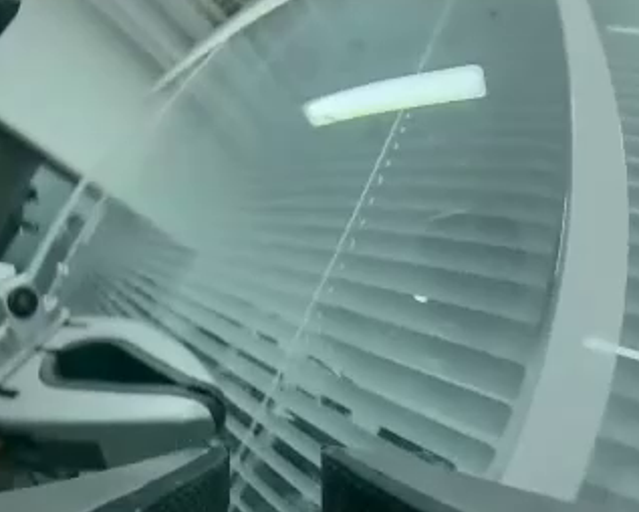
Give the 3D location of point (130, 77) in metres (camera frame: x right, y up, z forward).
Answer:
(-1.943, 2.009, 2.745)

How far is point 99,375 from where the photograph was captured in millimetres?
130

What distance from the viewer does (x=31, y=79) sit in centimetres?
213.9

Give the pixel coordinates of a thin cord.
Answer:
[325,281]

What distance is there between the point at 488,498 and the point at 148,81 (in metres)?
3.915

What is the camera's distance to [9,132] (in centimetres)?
201.3

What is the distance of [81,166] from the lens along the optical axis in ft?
8.182

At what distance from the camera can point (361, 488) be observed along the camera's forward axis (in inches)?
2.97

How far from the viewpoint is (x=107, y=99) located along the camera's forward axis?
2.630m

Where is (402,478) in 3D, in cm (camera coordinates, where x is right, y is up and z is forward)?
(2.5, -6.1, 7.1)

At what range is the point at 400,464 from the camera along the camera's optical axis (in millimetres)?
80

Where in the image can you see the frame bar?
(593, 240)

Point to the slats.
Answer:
[273, 490]

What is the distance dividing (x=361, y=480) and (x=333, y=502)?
2.4cm

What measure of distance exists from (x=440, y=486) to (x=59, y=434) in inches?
5.64

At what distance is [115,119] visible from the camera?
2.687 meters
